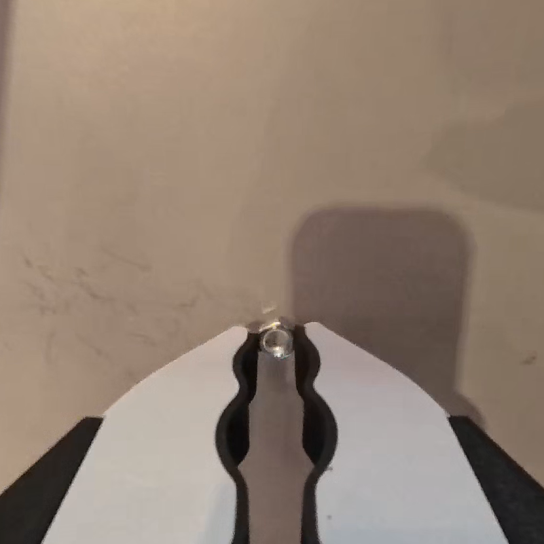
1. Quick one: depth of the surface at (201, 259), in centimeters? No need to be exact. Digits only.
14
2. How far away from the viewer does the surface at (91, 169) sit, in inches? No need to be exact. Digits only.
5
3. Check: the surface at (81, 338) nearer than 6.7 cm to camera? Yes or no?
no
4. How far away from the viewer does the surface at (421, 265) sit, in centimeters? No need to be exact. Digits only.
15
